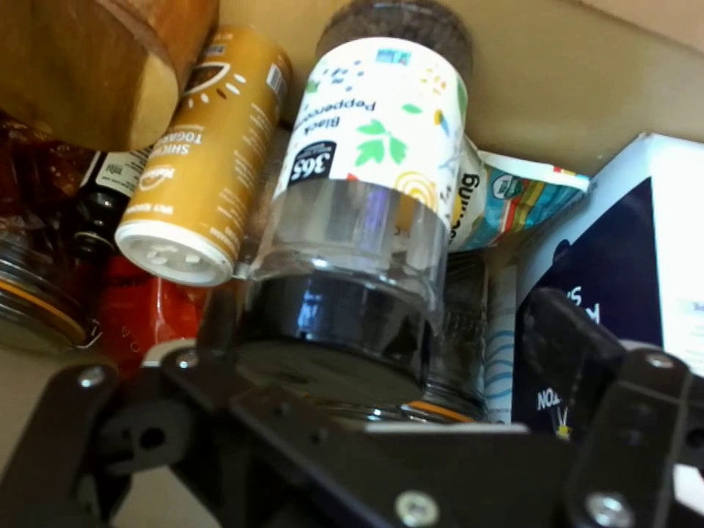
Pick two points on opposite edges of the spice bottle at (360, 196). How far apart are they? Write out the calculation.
Physical size ≈ 6.0 cm
Endpoints: (278, 181), (451, 213)
Apparent size = √((451 − 278)² + (213 − 181)²) = 176 px
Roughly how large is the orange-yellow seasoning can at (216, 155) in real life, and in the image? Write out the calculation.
Physical size ≈ 11.8 cm
Endpoints: (163, 277), (268, 38)
Apparent size = √((268 − 163)² + (277 − 38)²) = 261 px
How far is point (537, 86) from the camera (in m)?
0.23
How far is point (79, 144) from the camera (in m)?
0.24
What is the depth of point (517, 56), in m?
0.22
